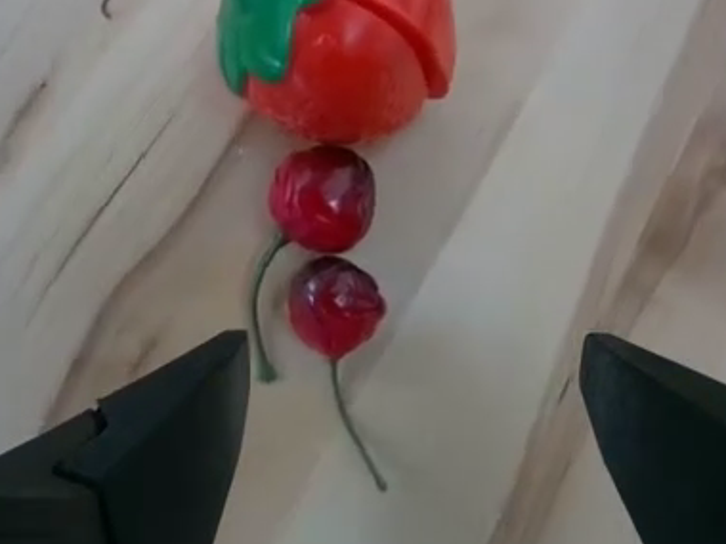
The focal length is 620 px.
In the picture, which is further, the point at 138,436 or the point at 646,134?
the point at 646,134

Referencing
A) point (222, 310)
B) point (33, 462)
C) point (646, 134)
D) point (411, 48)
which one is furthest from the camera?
point (646, 134)

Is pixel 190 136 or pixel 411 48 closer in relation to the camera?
pixel 411 48

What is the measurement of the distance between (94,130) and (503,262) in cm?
9.9

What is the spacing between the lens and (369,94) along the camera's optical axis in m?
0.115

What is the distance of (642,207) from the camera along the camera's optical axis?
0.161m

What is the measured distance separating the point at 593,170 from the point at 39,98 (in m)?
0.132

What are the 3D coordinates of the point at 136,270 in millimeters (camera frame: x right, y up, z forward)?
(-49, 0, 133)

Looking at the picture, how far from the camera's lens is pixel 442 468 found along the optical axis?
0.474 ft

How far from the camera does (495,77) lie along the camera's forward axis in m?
0.154

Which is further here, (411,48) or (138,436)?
(411,48)

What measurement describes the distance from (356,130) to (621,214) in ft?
0.258

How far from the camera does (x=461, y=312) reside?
0.148 meters

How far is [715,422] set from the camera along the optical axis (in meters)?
0.073

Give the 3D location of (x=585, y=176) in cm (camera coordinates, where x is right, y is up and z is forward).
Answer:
(5.7, 2.5, 15.8)

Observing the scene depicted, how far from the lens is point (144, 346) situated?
0.434ft

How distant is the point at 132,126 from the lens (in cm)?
13.5

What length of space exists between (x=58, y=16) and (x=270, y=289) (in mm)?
76

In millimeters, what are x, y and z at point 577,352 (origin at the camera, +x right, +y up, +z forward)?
(53, -20, 154)

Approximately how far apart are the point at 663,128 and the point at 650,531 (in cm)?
11.4

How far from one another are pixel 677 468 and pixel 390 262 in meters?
0.078

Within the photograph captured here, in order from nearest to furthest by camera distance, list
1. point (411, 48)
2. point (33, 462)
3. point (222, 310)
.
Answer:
point (33, 462), point (411, 48), point (222, 310)

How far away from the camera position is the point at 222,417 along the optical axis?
0.294 ft
